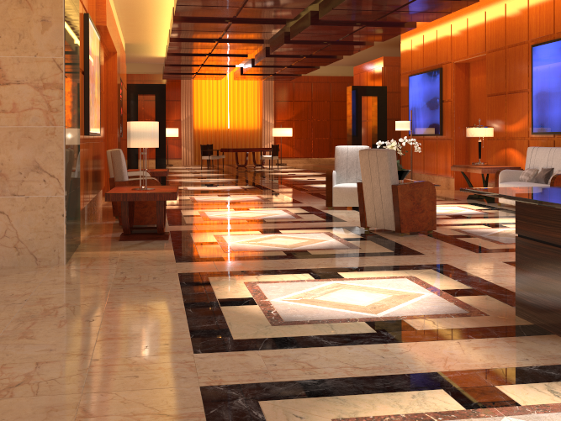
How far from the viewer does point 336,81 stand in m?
31.5

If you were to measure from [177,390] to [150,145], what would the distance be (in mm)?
4912

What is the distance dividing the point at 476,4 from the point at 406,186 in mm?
7267

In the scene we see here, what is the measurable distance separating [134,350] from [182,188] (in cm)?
1249

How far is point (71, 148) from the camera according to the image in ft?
22.7

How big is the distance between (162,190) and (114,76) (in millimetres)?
6755

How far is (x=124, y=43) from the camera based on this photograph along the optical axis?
23.0 metres

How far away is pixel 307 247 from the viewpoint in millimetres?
7463

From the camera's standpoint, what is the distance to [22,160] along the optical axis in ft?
20.9

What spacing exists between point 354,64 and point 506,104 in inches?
722

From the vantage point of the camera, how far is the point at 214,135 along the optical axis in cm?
3069

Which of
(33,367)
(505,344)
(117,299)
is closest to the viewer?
(33,367)

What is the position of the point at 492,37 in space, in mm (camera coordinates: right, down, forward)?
(3857, -3147, 13328)

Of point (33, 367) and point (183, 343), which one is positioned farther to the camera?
point (183, 343)

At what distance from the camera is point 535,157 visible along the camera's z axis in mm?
11465

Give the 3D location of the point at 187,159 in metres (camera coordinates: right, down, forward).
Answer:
(-3.80, -2.11, 30.54)

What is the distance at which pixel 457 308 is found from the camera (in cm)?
479

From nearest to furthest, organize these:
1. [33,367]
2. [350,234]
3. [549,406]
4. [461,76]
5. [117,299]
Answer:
[549,406] < [33,367] < [117,299] < [350,234] < [461,76]

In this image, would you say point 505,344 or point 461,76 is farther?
point 461,76

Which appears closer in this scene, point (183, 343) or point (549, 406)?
point (549, 406)

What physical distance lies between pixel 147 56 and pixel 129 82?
2.74 m

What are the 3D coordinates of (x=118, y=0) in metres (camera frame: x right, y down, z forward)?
(-3.62, -4.67, 16.26)

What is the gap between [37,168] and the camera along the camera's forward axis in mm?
6389
